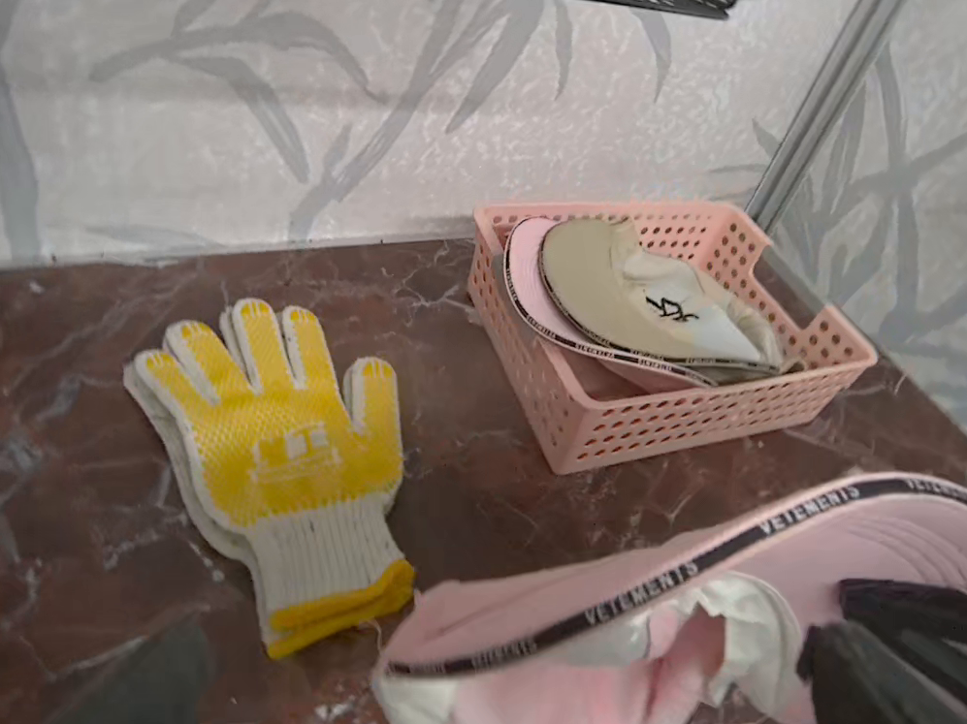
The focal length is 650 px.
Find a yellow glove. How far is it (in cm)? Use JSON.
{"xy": [289, 472], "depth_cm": 39.7}
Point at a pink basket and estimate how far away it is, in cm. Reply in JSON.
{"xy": [599, 424], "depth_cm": 43.2}
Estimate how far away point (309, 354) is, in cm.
47.0
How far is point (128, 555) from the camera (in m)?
0.35
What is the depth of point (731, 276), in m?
0.67
